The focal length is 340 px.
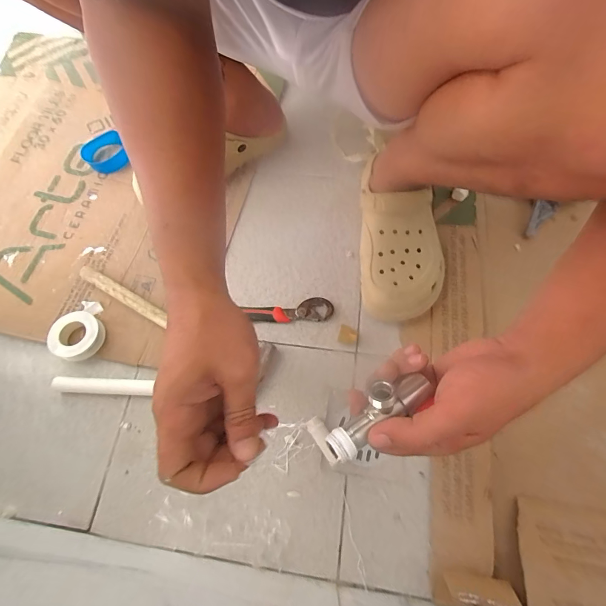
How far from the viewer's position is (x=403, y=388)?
26.1 cm

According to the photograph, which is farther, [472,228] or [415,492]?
[472,228]

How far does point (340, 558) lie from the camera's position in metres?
0.386

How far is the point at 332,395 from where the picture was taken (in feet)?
1.500

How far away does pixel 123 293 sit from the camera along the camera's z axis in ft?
1.619

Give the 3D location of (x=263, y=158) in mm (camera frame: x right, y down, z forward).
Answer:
(-71, -261, 617)

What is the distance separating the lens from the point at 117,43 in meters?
0.254

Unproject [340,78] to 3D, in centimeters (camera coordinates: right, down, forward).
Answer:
(4.3, -25.6, 38.8)

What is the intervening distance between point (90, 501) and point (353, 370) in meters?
0.365

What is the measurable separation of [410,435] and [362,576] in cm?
26.8

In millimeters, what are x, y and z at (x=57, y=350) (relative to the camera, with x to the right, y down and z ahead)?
(-327, 63, 458)

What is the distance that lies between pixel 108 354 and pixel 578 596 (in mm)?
602

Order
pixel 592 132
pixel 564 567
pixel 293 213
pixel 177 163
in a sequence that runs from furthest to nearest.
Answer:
pixel 293 213
pixel 564 567
pixel 177 163
pixel 592 132

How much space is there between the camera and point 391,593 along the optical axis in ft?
1.222

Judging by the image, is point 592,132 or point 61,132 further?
point 61,132

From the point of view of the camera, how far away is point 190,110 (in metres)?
0.271

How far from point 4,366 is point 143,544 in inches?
12.38

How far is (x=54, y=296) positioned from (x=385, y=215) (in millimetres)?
498

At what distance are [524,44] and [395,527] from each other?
0.449 m

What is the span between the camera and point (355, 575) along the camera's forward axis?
0.380m

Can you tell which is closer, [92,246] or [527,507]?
[527,507]

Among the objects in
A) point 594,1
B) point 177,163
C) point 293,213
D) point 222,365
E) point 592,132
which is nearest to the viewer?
point 594,1

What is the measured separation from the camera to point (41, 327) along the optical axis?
482 mm
